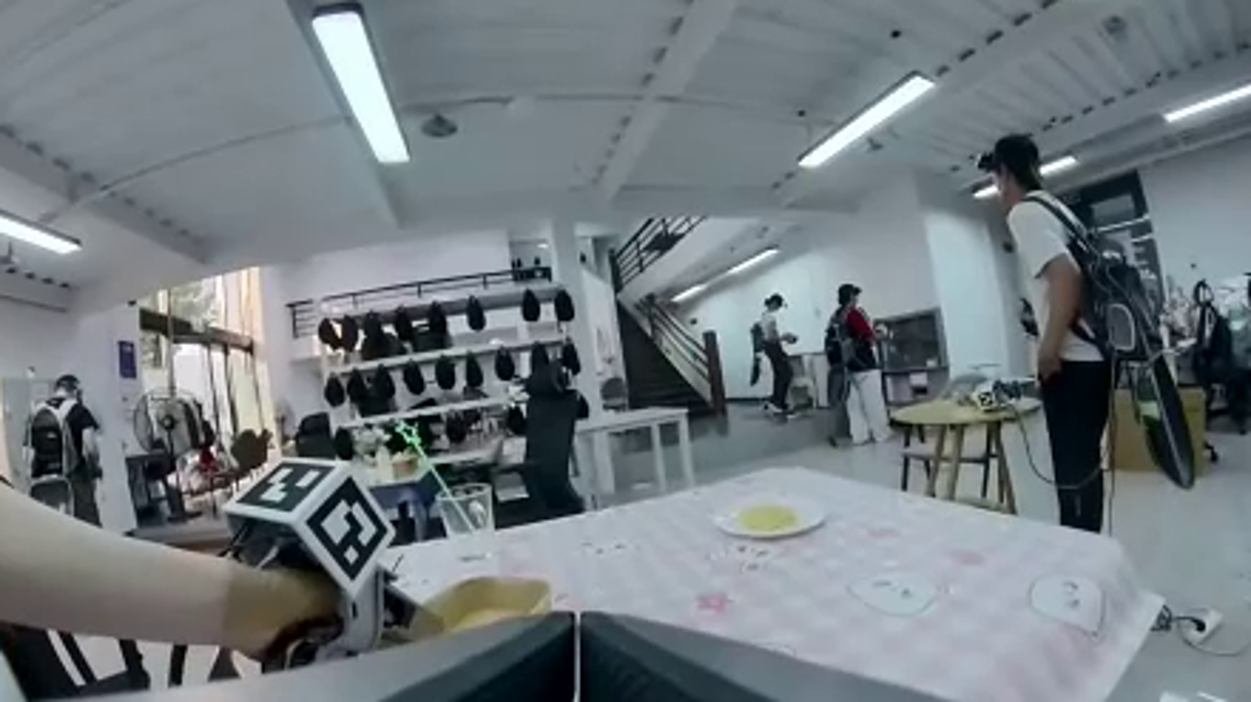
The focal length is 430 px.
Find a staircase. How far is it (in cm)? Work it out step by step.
Pixel: (655, 382)
Edges: (627, 366), (694, 356)
Size in pixels = √((694 - 627)² + (366 - 356)²) = 68 px
Real size ≈ 87.7 cm
Depth = focal length × real size / size in pixels = 430 × 87.7 / 68 = 554.6 cm
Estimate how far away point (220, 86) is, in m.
1.66
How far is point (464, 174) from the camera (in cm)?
340.5
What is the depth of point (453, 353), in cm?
330.3
